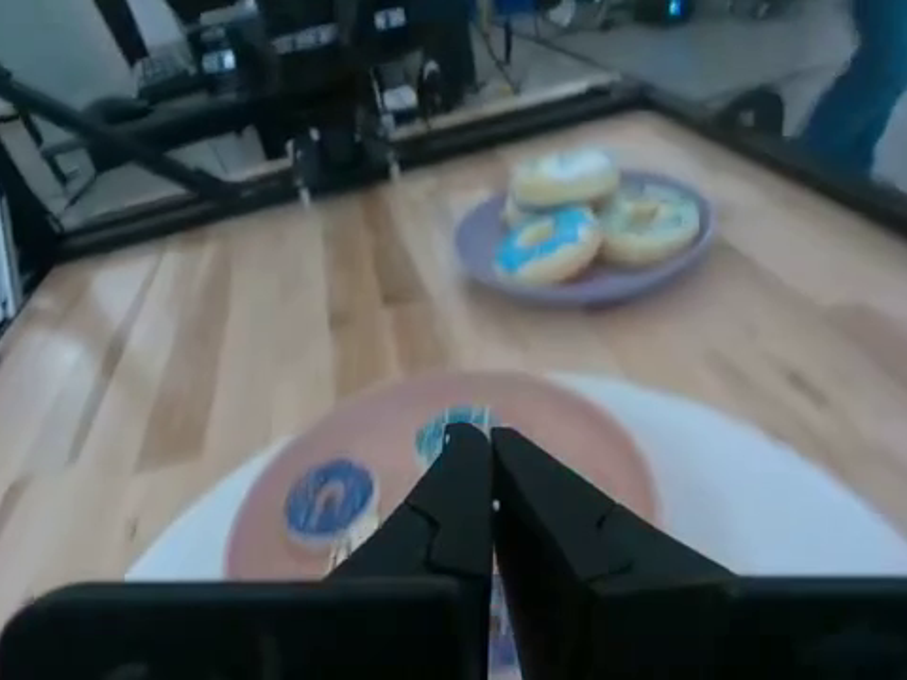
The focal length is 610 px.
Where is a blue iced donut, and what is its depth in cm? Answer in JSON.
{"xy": [333, 493], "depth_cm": 30.3}
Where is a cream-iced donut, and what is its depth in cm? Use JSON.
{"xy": [575, 176], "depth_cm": 43.1}
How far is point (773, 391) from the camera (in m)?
0.33
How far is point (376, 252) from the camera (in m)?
0.56
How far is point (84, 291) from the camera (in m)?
0.62
